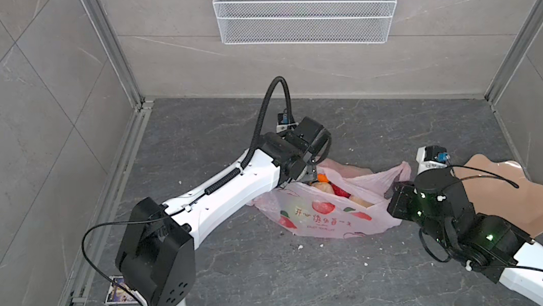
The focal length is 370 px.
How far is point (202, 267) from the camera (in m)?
0.880
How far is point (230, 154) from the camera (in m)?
1.086
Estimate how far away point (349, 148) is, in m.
1.098
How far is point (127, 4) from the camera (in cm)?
100.8
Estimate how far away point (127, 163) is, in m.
1.092
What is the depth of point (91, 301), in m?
0.834
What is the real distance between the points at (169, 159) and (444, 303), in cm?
80.0
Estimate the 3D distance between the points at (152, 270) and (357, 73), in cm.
88.6
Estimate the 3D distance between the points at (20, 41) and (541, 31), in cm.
128.0
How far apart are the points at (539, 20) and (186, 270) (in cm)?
108.5
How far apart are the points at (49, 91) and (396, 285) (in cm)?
90.3
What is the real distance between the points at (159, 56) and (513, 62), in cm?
107.4
